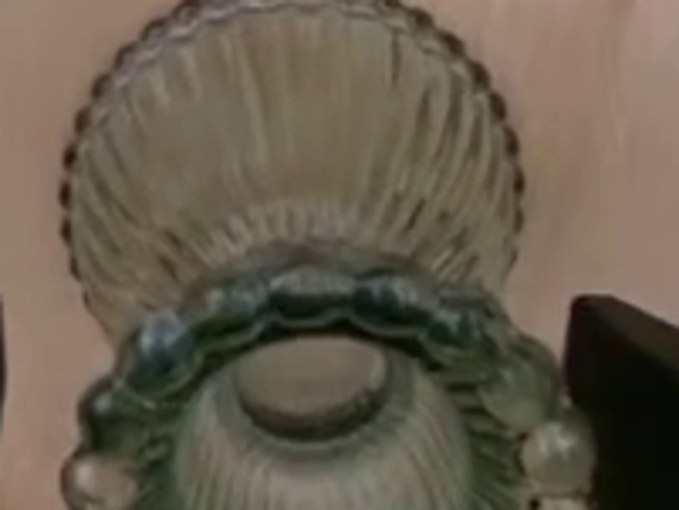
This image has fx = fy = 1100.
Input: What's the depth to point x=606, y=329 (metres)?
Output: The camera is 0.103 metres from point x=606, y=329.
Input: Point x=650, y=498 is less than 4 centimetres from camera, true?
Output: No.
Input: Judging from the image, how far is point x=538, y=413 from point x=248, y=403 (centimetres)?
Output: Roughly 2.8 centimetres.
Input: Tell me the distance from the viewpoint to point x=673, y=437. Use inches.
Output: Roughly 3.6 inches from the viewpoint.
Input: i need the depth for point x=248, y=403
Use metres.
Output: Somewhere near 0.101 metres.
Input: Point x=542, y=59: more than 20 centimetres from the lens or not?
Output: No.
